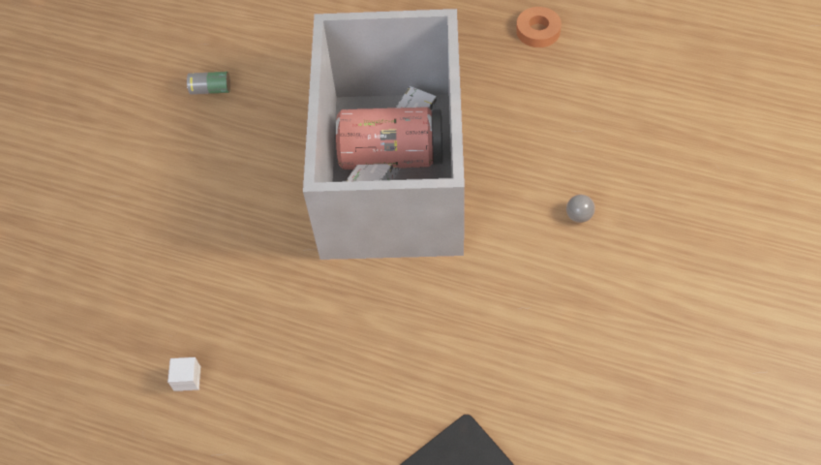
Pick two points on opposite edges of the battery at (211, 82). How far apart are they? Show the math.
Real span ≈ 6.6 cm
Opposite edges: (187, 83), (229, 82)
Span in the image = √((229 - 187)² + (83 - 82)²) = 42 px
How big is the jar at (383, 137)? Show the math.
Real span ≈ 14.8 cm
Opposite edges: (336, 139), (441, 136)
Span in the image = √((441 - 336)² + (139 - 136)²) = 105 px
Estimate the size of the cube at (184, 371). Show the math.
Real span ≈ 4.1 cm
Opposite edges: (184, 357), (184, 389)
Span in the image = 389 - 357 = 32 px
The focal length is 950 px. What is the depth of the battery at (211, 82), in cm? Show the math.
Depth = focal length · real span / span in the image = 950 · 6.6 / 42 = 149.3 cm
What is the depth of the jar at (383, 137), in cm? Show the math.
Depth = focal length · real span / span in the image = 950 · 14.8 / 105 = 133.9 cm
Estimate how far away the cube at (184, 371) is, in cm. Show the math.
Depth = focal length · real span / span in the image = 950 · 4.1 / 32 = 121.7 cm
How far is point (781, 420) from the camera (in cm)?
117.6
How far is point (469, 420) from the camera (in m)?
1.182
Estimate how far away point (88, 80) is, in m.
1.516
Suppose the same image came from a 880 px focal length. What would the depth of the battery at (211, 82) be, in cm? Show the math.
Depth = focal length · real span / span in the image = 880 · 6.6 / 42 = 138.3 cm
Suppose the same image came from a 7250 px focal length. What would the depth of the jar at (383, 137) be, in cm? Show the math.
Depth = focal length · real span / span in the image = 7250 · 14.8 / 105 = 1021.9 cm
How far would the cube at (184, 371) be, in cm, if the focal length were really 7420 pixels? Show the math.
Depth = focal length · real span / span in the image = 7420 · 4.1 / 32 = 950.7 cm
